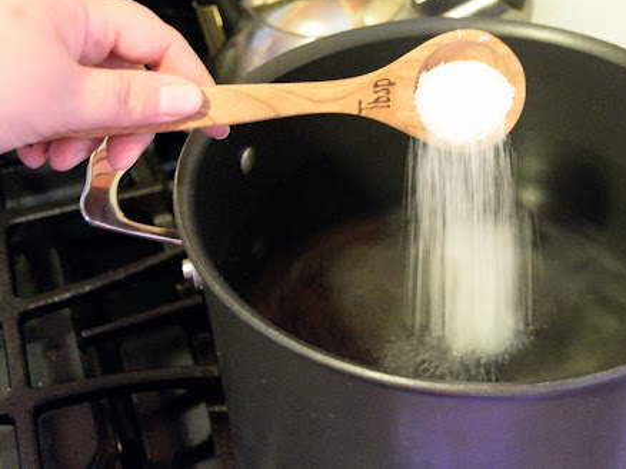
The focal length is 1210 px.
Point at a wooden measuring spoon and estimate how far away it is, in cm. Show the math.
Position in the image: (348, 93)
Edges: (56, 136), (519, 63)
Apparent size = √((519 − 56)² + (136 − 63)²) = 469 px
Real size ≈ 19.0 cm
Depth = focal length × real size / apparent size = 1210 × 19.0 / 469 = 49.0 cm
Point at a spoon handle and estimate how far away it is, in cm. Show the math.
Position in the image: (253, 105)
Edges: (47, 139), (370, 85)
Apparent size = √((370 − 47)² + (139 − 85)²) = 327 px
Real size ≈ 12.5 cm
Depth = focal length × real size / apparent size = 1210 × 12.5 / 327 = 46.3 cm
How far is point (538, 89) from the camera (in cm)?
56.5
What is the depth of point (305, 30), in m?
0.60
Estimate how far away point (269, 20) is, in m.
0.60
